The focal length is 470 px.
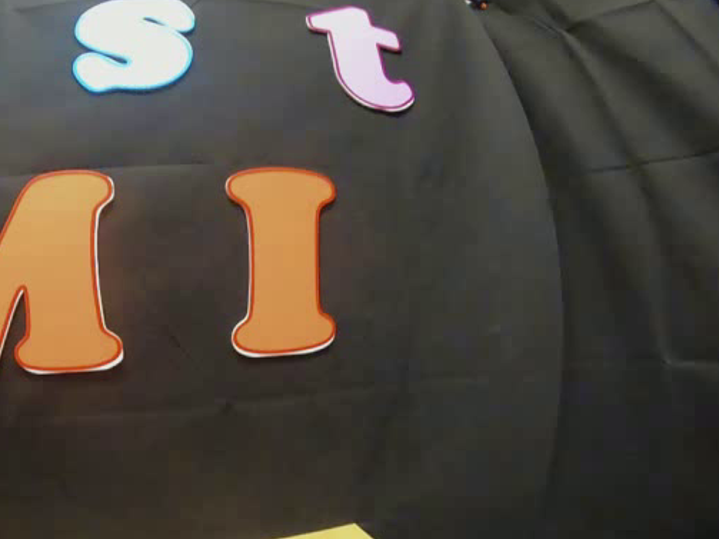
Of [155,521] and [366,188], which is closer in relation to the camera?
[155,521]

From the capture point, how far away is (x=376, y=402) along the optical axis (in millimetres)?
703

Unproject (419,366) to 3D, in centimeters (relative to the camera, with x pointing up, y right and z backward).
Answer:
(-17.7, 10.6, -75.4)

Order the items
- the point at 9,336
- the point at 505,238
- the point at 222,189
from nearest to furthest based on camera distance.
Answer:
the point at 9,336, the point at 222,189, the point at 505,238

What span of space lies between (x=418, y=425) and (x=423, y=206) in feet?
1.379

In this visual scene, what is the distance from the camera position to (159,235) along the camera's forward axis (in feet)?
1.715

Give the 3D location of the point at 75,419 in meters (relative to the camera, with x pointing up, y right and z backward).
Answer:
(-0.200, -0.335, -0.440)

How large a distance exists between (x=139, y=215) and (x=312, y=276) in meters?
0.253

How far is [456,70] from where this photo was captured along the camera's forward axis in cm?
90.9

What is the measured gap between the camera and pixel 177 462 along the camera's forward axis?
1.678 feet

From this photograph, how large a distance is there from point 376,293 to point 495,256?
0.831ft

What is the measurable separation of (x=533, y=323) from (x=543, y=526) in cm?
41.8

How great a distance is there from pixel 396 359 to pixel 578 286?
387 mm

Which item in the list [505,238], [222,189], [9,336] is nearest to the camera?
[9,336]

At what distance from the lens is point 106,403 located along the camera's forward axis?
464 mm

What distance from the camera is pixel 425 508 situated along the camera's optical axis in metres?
0.711

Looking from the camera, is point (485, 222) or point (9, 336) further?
point (485, 222)

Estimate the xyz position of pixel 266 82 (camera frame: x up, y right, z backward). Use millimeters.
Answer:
(345, -118, -675)

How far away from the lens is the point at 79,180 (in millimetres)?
475

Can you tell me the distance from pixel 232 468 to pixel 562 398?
603 mm

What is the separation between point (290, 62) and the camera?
71.5cm

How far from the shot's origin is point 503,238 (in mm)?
821
